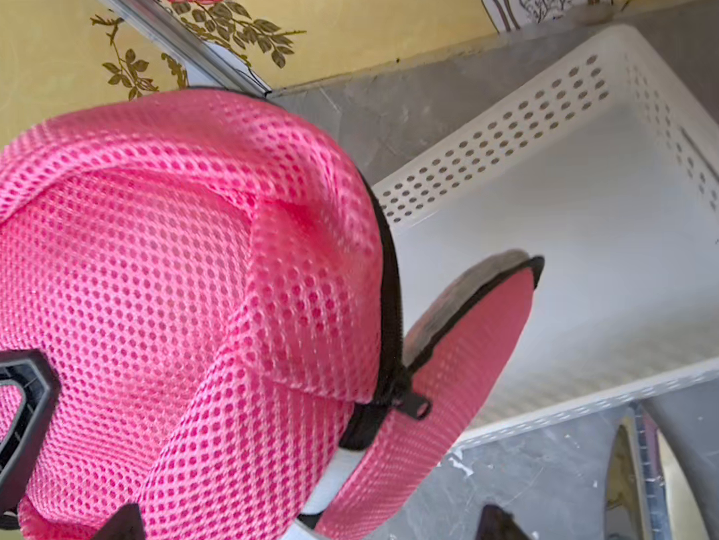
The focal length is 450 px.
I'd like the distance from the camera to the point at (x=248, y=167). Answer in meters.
roughly 0.129 meters
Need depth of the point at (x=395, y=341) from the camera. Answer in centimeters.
roughly 13.8 centimeters
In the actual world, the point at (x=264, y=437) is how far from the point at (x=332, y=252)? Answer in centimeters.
roughly 5.1 centimeters
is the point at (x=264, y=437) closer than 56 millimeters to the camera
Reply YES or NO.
NO
